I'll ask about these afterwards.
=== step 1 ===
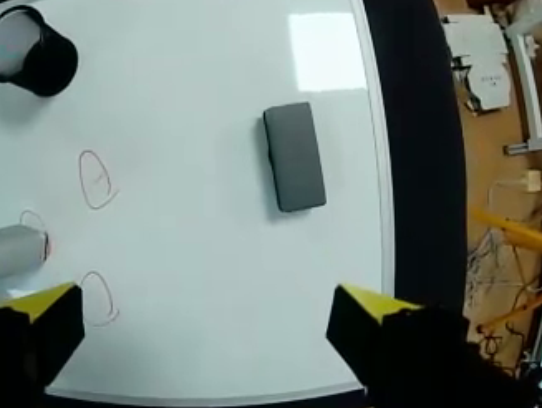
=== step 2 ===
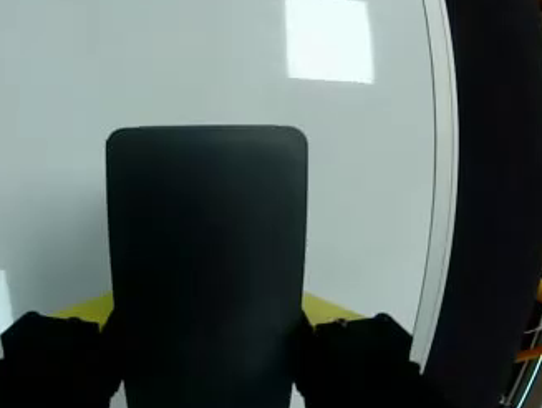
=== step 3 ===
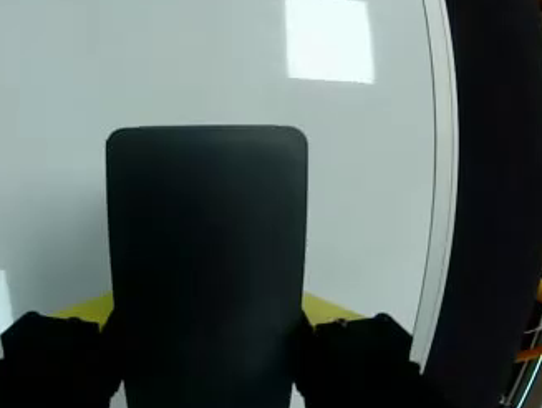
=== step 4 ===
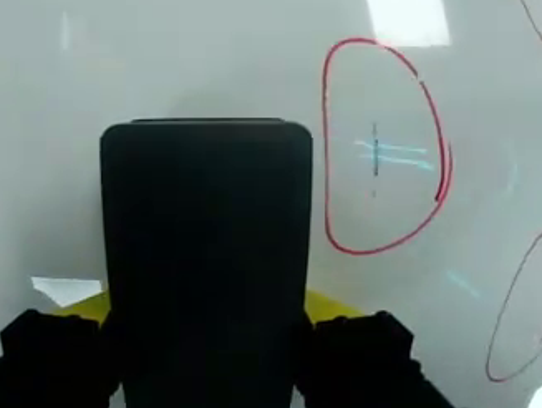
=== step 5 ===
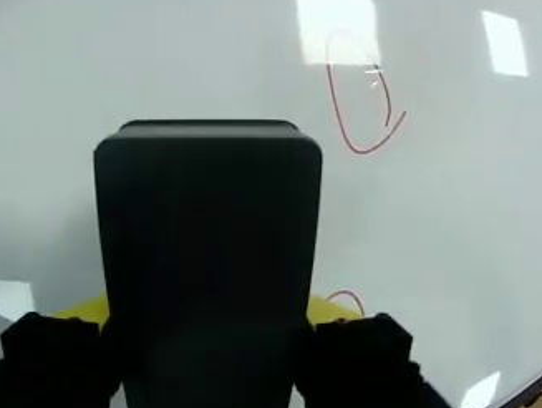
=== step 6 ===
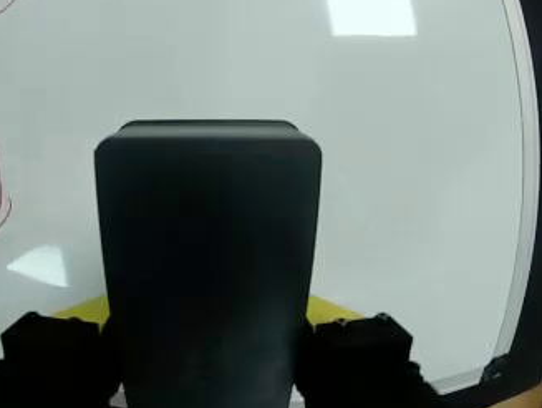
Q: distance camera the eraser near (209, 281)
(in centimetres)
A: 7.7
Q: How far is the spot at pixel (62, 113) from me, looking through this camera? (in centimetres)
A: 16.8
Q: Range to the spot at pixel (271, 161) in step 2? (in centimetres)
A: 8.5
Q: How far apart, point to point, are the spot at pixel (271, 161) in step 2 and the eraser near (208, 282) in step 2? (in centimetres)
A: 3.4
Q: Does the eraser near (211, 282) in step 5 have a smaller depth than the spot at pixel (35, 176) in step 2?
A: Yep.
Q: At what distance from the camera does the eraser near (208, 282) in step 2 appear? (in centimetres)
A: 8.5
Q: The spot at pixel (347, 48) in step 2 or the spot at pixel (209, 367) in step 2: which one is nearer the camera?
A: spot at pixel (209, 367) in step 2
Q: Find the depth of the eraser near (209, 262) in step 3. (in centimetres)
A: 8.6
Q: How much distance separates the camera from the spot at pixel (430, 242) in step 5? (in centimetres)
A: 21.1
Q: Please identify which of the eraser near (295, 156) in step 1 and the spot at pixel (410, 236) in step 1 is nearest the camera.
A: eraser near (295, 156) in step 1
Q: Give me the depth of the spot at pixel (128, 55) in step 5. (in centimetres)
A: 15.4
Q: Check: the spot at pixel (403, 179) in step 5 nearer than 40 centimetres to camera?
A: Yep.
